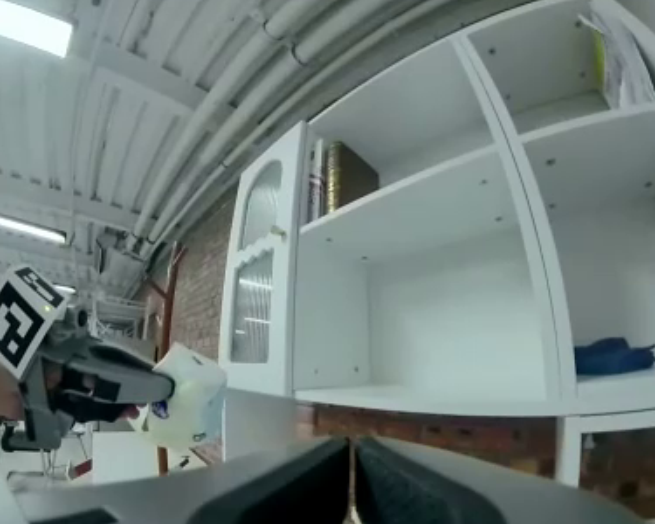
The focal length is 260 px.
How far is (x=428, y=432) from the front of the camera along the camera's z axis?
51.3 cm

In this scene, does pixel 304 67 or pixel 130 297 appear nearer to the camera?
pixel 304 67

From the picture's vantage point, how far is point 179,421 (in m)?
0.239

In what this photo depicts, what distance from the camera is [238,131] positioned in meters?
1.443

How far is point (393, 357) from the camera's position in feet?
1.854

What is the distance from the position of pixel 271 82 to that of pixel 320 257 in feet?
3.380

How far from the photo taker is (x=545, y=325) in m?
0.209

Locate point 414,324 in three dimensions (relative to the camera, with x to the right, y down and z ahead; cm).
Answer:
(19.5, 13.5, 55.4)

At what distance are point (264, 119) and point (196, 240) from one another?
4.010ft

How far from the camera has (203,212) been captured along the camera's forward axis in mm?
2243

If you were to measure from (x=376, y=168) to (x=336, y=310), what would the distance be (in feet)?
1.494

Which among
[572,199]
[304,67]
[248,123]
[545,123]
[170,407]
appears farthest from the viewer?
[248,123]

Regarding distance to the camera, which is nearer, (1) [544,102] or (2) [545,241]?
(2) [545,241]

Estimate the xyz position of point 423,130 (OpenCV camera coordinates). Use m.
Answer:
(0.240, -0.347, 0.638)

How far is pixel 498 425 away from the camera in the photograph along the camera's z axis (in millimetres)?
417

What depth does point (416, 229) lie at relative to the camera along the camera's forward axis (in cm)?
50.6

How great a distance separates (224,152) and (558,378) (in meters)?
1.871

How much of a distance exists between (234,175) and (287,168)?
1407mm

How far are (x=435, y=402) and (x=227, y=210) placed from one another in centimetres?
181.9

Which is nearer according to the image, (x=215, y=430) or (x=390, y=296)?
(x=215, y=430)

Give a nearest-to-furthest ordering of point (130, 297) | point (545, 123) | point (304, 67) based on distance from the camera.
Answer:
point (545, 123) → point (304, 67) → point (130, 297)

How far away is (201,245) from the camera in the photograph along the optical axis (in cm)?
201.1

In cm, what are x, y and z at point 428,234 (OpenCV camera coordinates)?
(20.5, -5.9, 51.8)
